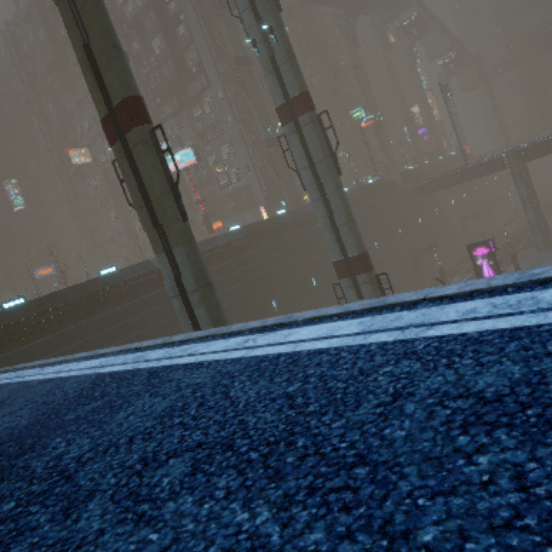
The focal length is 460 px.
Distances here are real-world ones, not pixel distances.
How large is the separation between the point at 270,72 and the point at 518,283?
77.3 feet

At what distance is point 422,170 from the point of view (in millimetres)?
63444

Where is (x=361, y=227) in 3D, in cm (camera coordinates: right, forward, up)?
(923, 4839, 533)

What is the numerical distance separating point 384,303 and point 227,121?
5264cm

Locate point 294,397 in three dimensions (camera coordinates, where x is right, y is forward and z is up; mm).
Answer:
(119, 2861, -737)

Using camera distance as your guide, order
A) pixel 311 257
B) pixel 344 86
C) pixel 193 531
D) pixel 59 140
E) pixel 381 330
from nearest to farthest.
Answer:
pixel 193 531 < pixel 381 330 < pixel 311 257 < pixel 344 86 < pixel 59 140

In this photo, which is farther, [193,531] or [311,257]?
[311,257]

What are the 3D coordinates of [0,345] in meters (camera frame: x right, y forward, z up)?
(-14.05, 23.97, -3.48)

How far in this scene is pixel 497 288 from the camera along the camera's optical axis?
344 cm

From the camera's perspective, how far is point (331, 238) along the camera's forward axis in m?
25.0

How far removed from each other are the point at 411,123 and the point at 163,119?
39.3 meters

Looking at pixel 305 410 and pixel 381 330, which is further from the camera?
pixel 381 330

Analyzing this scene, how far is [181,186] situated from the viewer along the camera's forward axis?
203 ft

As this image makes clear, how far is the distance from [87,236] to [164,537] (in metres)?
82.3

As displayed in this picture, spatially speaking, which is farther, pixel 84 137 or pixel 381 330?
pixel 84 137

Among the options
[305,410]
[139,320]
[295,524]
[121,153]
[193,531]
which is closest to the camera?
[295,524]

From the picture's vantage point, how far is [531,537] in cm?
126

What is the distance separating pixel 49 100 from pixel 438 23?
217ft

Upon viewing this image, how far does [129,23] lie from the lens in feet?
184

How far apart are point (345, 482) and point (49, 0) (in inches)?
3227

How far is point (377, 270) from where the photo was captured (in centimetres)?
4894

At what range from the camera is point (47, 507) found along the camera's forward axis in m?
2.68

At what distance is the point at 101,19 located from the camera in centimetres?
1559
